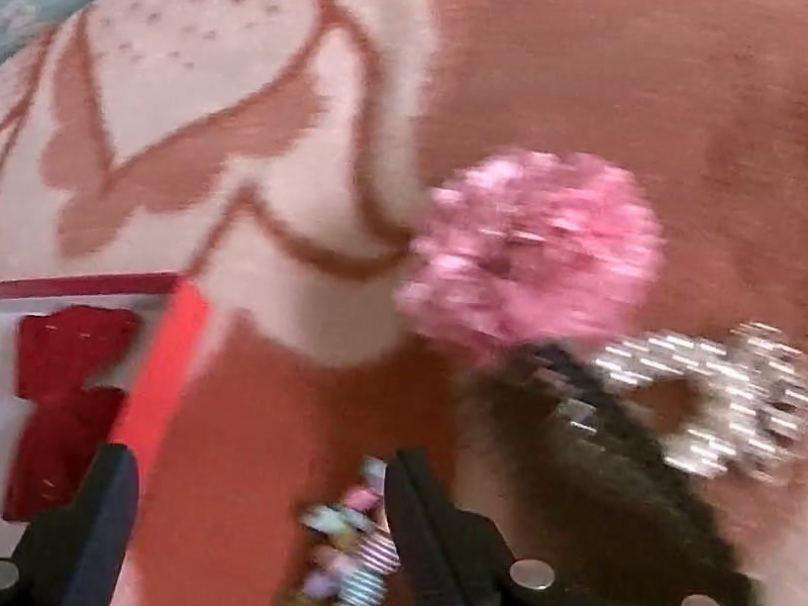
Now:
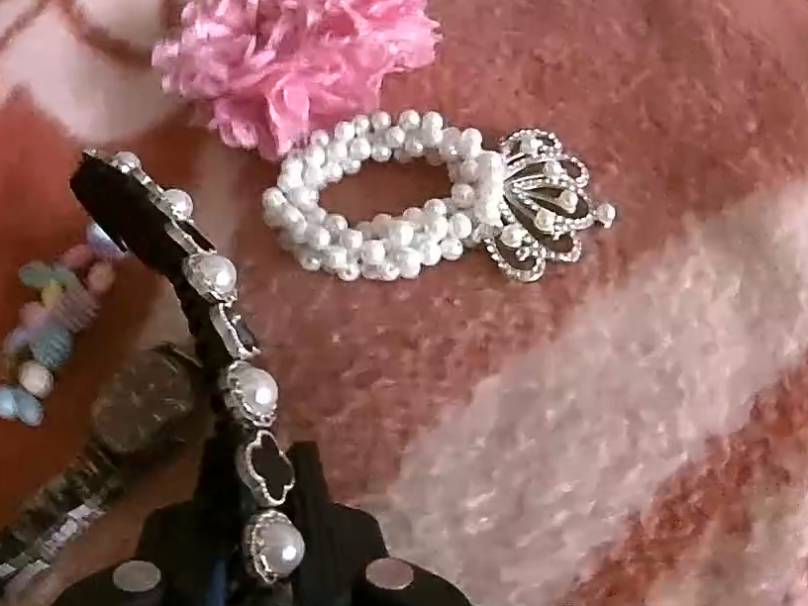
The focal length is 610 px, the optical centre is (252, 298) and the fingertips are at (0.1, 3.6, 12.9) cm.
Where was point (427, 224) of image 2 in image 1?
[687, 445]
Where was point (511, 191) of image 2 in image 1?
[748, 398]
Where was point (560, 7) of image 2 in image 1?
[739, 169]
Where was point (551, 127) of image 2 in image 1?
[762, 315]
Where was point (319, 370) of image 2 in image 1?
[622, 595]
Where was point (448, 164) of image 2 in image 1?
[693, 381]
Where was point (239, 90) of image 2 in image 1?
[498, 332]
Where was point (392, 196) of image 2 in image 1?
[650, 418]
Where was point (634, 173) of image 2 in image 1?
out of view
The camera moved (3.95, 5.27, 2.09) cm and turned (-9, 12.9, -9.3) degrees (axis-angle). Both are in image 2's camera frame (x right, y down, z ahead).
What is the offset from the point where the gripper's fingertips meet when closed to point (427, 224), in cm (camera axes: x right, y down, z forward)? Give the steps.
In image 1: (687, 445)
Lens distortion: too large to triangulate
Depth: about 13.8 cm
Right of the camera = (x - centre x) * depth / focal length = (427 - 252) * 13.8 / 610 = 4.0 cm
Down from the camera = (y - centre y) * depth / focal length = (224 - 298) * 13.8 / 610 = -1.7 cm
Offset = (right, down, depth) - fingertips = (4.0, -1.7, 13.8) - (0.1, 3.6, 12.9) = (3.9, -5.3, 0.9) cm
Would the fingertips close on that exact spot? no
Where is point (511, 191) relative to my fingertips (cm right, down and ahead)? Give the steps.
In image 1: (748, 398)
Lens distortion: too large to triangulate
Depth: about 14.1 cm
Right of the camera: about 6.5 cm
Down from the camera: about -2.7 cm
Offset = (right, down, depth) - fingertips = (6.5, -2.7, 14.1) - (0.1, 3.6, 12.9) = (6.4, -6.3, 1.2) cm
Would the fingertips close on that exact spot? no
